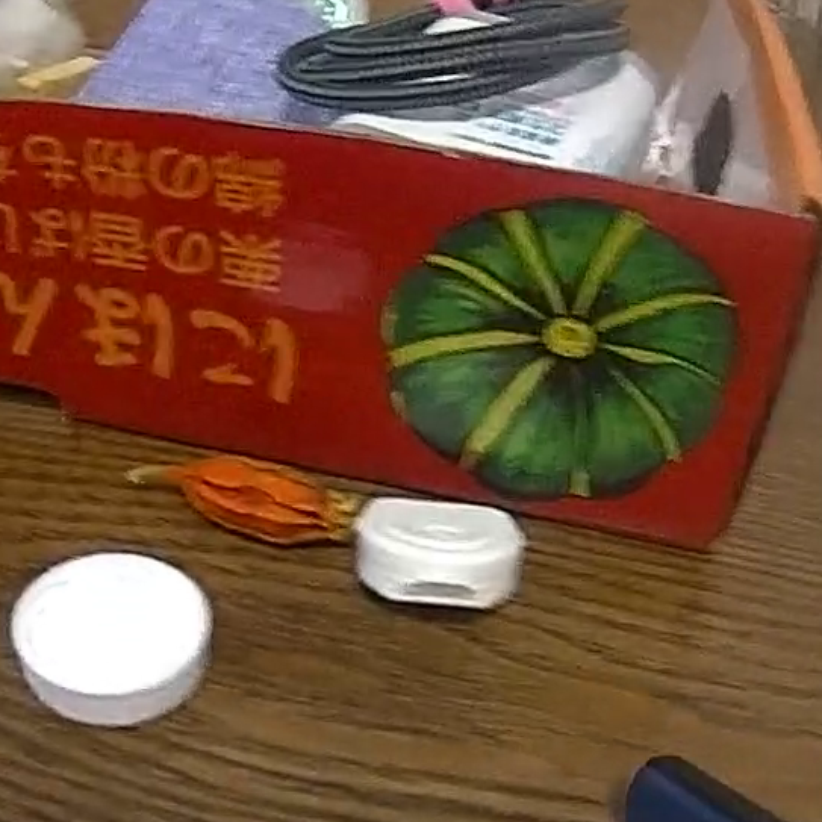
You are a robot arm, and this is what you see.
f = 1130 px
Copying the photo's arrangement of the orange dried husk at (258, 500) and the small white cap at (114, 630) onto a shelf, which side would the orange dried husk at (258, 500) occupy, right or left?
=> right
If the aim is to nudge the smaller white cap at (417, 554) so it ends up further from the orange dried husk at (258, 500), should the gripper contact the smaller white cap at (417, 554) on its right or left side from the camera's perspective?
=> left
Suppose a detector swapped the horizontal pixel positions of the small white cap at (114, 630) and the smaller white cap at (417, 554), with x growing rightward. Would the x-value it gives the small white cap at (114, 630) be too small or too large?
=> too large
